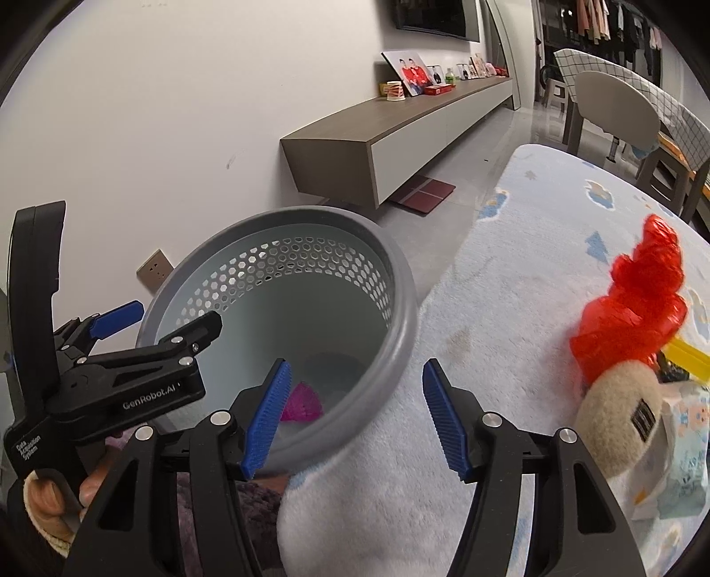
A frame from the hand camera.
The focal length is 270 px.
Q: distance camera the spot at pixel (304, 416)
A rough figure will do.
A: 38 centimeters
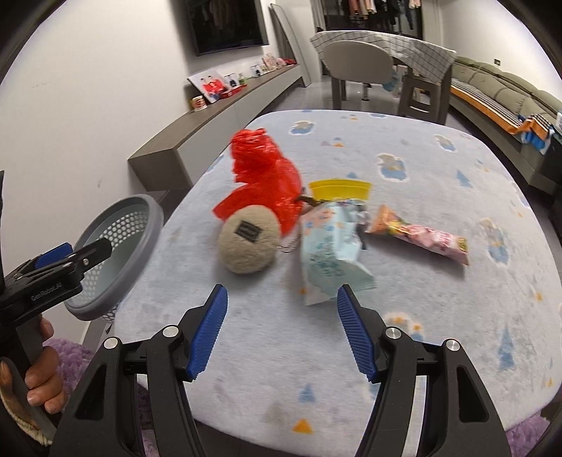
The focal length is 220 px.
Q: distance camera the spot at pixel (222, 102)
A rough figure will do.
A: 103 centimeters
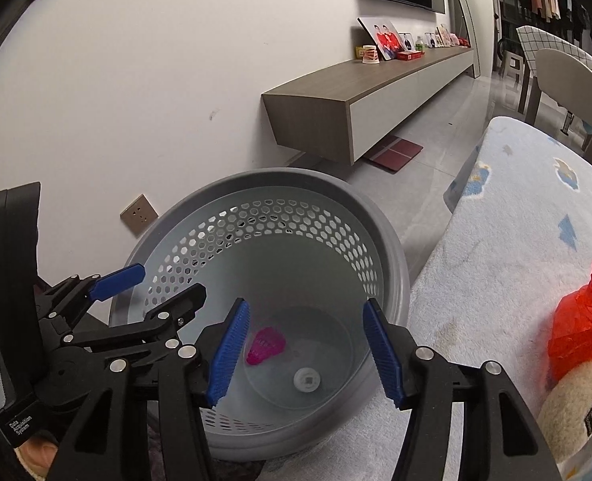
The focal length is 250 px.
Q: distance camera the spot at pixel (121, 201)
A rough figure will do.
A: 52 centimeters
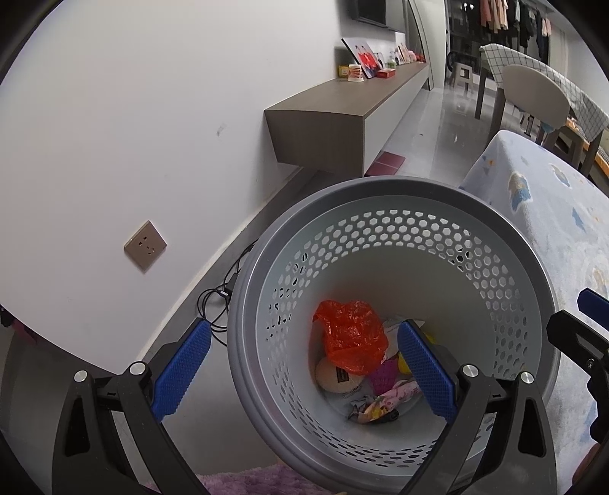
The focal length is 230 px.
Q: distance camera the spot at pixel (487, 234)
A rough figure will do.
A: 18 centimeters
